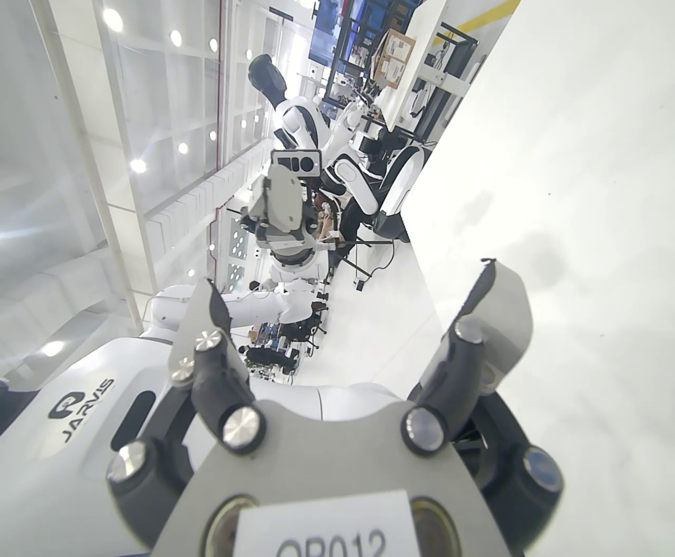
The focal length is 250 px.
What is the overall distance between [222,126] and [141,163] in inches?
82.62

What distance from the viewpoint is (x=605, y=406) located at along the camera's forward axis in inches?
6.17

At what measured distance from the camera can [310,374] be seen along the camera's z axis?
14.820 ft

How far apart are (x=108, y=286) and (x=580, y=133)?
632.7 cm

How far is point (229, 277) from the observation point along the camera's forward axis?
6.079m

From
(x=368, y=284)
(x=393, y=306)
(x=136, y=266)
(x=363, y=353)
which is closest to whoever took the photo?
(x=393, y=306)

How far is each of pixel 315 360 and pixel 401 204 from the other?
12.367ft

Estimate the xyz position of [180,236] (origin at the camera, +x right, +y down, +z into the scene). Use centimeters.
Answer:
(-350.1, -64.3, 511.7)

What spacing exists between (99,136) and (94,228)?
1564mm

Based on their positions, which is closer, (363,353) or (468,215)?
(468,215)

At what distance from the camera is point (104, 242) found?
418.6 cm

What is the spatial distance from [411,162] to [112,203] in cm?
481.1

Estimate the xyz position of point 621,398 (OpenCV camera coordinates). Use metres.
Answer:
(0.179, 0.085, 0.151)

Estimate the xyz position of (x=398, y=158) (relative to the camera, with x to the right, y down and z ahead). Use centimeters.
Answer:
(42.1, -77.7, 171.8)

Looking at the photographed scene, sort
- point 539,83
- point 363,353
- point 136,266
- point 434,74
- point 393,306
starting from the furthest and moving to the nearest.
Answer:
1. point 136,266
2. point 363,353
3. point 393,306
4. point 434,74
5. point 539,83

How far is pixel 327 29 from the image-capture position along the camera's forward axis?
3.479 metres

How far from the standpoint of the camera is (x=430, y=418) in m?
0.056

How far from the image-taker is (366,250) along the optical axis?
11.136 ft

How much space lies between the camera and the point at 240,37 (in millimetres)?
4878

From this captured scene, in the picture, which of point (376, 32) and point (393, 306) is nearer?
point (393, 306)

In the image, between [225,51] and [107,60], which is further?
[225,51]

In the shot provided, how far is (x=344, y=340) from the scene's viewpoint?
10.570 ft

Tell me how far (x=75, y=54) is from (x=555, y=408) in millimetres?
4744
